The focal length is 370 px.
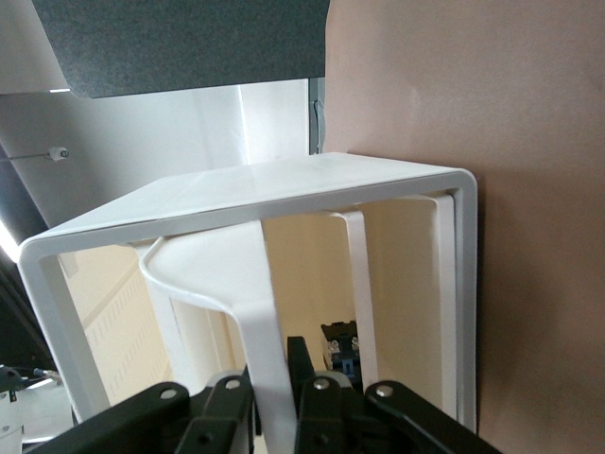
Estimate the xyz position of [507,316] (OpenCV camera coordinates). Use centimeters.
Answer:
(13.7, 5.8, 24.8)

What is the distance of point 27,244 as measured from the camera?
0.702 feet

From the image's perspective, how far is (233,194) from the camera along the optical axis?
26.9 cm

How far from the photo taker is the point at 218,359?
24.0cm

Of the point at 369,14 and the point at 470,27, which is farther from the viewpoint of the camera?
the point at 369,14

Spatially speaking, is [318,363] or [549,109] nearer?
[318,363]

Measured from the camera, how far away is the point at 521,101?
0.207 metres

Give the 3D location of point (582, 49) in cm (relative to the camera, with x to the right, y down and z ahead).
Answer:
(12.8, -8.3, 16.8)

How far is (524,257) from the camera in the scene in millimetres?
223

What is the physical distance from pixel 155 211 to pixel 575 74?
0.811ft

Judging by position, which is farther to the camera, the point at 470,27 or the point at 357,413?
the point at 470,27

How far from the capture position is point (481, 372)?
11.35 inches

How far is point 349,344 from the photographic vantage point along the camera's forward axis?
286mm

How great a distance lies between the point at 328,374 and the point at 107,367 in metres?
0.227

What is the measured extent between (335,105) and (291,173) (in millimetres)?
304

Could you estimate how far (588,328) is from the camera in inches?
7.30

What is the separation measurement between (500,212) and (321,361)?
190 millimetres

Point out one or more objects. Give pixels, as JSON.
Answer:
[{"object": "drawer", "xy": [284, 189]}]
